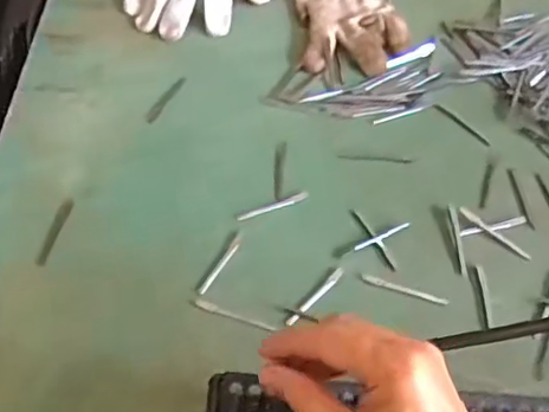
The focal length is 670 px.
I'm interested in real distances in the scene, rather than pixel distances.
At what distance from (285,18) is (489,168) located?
0.279 meters

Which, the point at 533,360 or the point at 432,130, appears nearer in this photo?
the point at 533,360

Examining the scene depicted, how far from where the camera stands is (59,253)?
539 millimetres

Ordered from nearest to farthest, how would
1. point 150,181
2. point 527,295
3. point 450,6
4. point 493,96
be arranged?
point 527,295
point 150,181
point 493,96
point 450,6

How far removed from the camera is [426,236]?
56.8 cm

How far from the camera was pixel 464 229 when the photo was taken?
0.571 m

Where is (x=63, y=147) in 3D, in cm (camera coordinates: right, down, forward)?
(-19.4, -5.4, 60.6)

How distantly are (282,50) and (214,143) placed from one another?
14.6cm

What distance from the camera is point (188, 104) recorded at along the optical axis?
657 millimetres

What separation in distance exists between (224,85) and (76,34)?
181 mm

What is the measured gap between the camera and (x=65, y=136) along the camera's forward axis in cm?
61.7

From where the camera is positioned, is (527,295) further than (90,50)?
No

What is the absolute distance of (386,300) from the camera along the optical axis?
1.737 ft

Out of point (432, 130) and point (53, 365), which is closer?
point (53, 365)

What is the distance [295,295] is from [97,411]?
169mm

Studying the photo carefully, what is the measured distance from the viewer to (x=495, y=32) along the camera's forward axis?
0.729 metres

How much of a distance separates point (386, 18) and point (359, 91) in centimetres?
10.4

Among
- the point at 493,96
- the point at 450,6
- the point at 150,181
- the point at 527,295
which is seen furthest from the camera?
the point at 450,6

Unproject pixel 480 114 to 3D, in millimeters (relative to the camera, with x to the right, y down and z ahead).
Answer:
(200, -89, 659)

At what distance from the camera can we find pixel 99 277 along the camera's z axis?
1.739 ft

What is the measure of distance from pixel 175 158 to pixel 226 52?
0.492ft

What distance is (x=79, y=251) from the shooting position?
0.543 m

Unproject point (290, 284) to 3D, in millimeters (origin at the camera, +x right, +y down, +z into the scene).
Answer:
(13, 62, 530)
